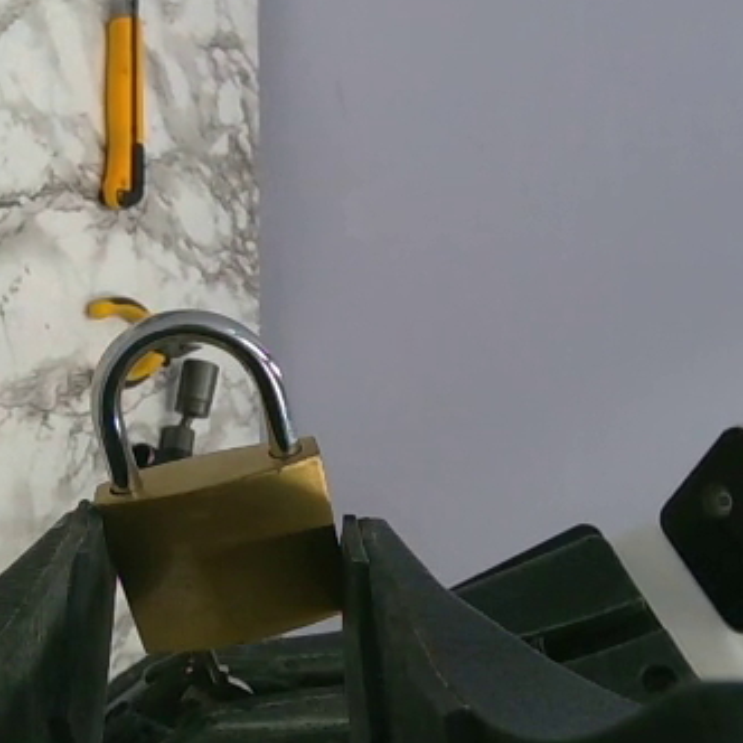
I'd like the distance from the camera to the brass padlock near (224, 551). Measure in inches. 5.6 inches.
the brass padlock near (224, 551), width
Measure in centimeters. 3.6 centimeters.
